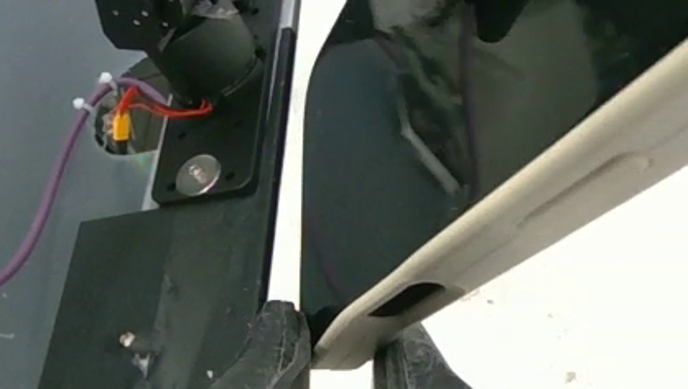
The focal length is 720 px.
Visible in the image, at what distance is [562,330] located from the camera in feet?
1.047

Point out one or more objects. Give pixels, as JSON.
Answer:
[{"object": "dark glossy phone screen", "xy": [376, 172]}]

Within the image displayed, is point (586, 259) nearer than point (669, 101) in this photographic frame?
No

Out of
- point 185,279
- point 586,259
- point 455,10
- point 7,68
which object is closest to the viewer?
point 455,10

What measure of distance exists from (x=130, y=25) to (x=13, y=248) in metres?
0.178

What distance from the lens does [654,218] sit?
1.094ft

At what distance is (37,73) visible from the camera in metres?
0.579

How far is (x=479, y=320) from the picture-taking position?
335mm

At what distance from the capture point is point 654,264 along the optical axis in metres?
0.321

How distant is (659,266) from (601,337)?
1.70 inches

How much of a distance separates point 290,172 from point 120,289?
4.77 inches

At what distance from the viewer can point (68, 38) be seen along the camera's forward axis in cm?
58.9

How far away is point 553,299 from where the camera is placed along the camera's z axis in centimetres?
32.9

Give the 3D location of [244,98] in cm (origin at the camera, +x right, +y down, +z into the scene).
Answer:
(-6.3, -6.1, 46.5)

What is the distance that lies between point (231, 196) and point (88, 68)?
0.206m

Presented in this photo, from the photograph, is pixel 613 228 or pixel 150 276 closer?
pixel 613 228

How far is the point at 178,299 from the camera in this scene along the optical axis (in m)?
0.402

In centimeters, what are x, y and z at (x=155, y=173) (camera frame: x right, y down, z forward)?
(-11.9, -1.2, 45.9)
